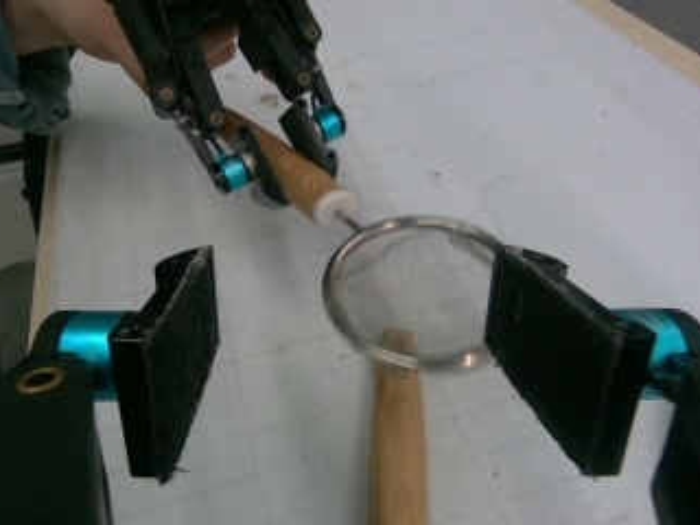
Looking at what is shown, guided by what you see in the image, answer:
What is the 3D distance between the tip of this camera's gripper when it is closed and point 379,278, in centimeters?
6.6

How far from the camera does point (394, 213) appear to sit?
1.018 ft

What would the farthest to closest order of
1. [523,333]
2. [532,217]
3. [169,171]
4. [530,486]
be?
[169,171]
[532,217]
[530,486]
[523,333]

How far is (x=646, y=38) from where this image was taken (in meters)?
0.469

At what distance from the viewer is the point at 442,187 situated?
0.327 meters

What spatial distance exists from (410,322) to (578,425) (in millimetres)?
90

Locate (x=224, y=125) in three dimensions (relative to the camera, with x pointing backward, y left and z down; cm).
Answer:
(-19.9, 5.4, -5.9)

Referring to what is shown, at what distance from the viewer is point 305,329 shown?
254 millimetres

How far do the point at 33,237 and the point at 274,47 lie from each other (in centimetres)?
123.4

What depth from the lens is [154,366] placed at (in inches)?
2.67

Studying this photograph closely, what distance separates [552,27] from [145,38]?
16.63 inches

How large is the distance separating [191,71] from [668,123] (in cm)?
35.3

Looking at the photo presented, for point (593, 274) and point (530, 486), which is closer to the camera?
point (530, 486)

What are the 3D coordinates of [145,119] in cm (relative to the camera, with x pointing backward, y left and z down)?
(-37.5, 16.8, -11.8)

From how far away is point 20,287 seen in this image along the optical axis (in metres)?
0.357

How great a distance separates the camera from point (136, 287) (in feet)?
0.881

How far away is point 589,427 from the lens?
0.078 meters

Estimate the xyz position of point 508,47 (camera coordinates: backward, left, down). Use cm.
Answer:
(-45.1, -14.4, -19.8)

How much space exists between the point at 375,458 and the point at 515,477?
6.2 centimetres

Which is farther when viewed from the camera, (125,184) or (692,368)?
(125,184)

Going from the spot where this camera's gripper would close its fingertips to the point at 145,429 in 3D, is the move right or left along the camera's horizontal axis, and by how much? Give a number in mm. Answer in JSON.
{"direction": "left", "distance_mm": 28}

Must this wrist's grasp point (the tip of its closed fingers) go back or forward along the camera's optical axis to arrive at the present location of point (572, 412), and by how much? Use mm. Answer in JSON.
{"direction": "back", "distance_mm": 31}

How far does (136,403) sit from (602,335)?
6.9cm

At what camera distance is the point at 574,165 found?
0.343 m

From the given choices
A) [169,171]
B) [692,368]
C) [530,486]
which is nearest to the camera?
[692,368]

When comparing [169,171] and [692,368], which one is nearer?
[692,368]

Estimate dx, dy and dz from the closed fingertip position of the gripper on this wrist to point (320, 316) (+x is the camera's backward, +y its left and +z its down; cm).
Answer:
(-14.7, 1.5, 2.1)
